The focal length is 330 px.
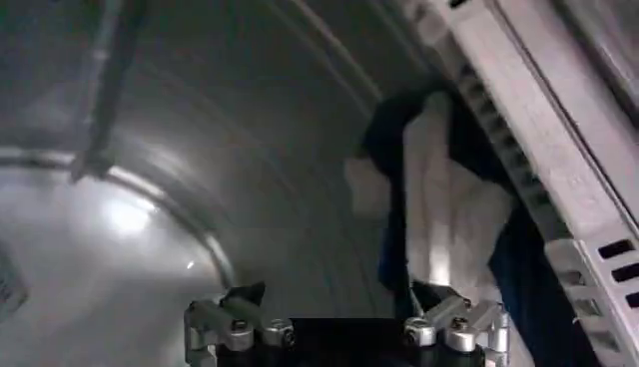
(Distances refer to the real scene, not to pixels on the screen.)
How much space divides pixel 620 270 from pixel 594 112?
77 mm

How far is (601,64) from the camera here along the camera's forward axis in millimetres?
156

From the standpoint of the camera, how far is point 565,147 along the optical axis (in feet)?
0.531

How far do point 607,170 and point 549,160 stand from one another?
0.025 meters

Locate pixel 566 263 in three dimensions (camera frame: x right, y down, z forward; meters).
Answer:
(0.126, 0.039, 0.167)

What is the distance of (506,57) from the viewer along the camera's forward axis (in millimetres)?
168

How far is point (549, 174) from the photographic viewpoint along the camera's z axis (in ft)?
0.537

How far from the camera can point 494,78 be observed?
0.170m

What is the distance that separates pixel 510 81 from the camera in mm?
168

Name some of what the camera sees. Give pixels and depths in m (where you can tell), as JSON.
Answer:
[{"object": "ribbed white paddle", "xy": [539, 150], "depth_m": 0.165}, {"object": "clothes", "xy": [439, 219]}, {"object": "dark drum", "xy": [150, 150]}]

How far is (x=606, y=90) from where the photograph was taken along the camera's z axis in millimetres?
157

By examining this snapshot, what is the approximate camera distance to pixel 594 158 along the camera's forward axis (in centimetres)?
15.8

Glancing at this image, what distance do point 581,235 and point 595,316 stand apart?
4.3 cm

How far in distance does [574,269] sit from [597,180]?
46mm

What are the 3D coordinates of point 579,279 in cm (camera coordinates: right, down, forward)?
(13.3, 4.7, 16.8)
